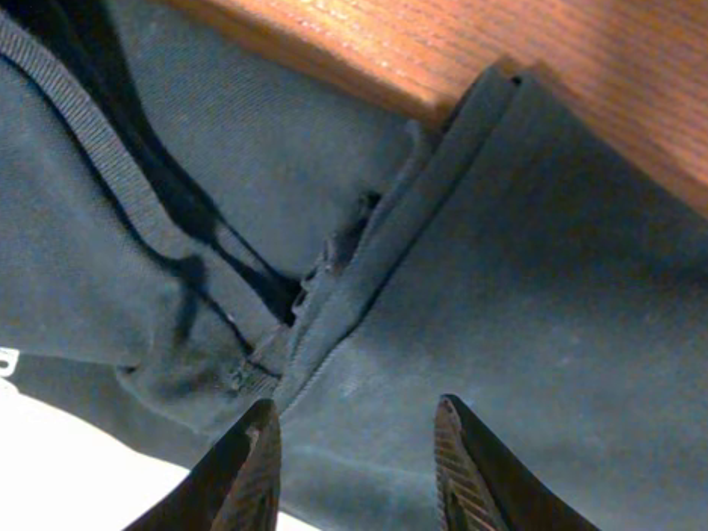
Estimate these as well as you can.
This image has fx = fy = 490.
**Question:** How far into the scene is the fabric at <168, 223>, counting from the camera (centimetres)? Leave out the unit.
**Answer:** 13.8

**Question:** Operator question: is the fabric at <168, 223> to the gripper's left in this view?
**Answer:** yes

**Question:** State the up/down offset of the fabric at <168, 223> from the gripper's pointing line in the gripper's own frame. (Unit: centimetres) Leave out the unit. Use signs: + is down.
**Answer:** -2.2

